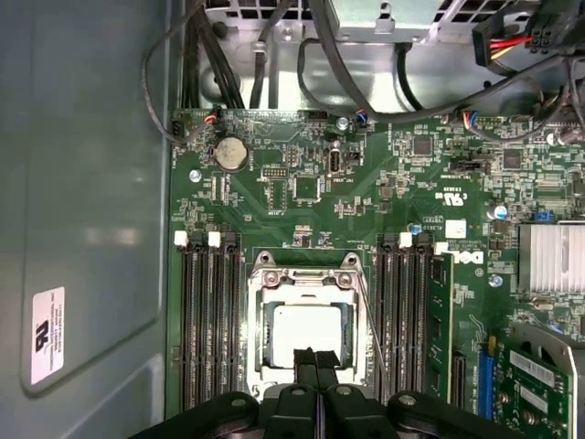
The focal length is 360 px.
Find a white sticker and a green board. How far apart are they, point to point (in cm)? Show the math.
White sticker: pixel (47, 347), depth ~ 12.5 cm
Green board: pixel (425, 174), depth ~ 23.2 cm
Offset in the image plane ~ 18.7 cm
Depth offset = 23.2 - 12.5 = 10.7 cm
Distance = sqrt(offset in the image plane**2 + depth offset**2) = sqrt(18.7**2 + 10.7**2) = 21.5 cm
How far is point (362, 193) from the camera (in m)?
0.233
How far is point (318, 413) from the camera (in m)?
0.111
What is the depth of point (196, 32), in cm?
24.7
